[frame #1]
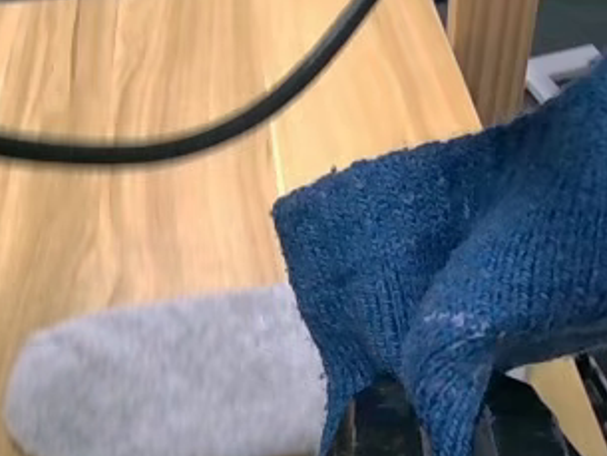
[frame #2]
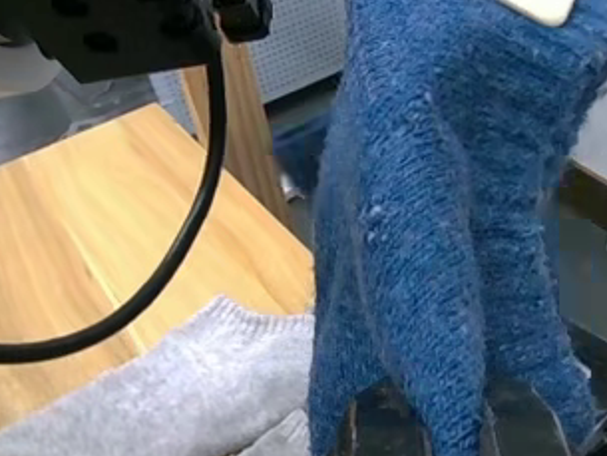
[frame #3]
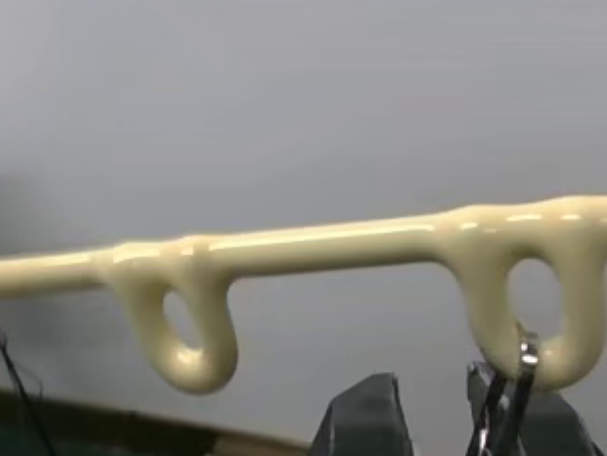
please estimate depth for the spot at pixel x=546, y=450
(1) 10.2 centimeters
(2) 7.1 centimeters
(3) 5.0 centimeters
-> (2)
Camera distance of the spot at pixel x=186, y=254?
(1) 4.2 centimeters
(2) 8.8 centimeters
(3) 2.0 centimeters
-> (2)
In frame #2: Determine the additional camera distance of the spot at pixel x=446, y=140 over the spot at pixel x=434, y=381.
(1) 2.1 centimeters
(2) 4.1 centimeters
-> (1)
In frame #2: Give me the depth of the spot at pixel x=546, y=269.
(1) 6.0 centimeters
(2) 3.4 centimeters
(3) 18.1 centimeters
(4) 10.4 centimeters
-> (4)
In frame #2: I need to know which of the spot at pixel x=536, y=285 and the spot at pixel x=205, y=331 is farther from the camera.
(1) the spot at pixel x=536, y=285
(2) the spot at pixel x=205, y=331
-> (2)
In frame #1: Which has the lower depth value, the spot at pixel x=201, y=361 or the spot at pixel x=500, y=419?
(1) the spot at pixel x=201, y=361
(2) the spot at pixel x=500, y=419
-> (2)
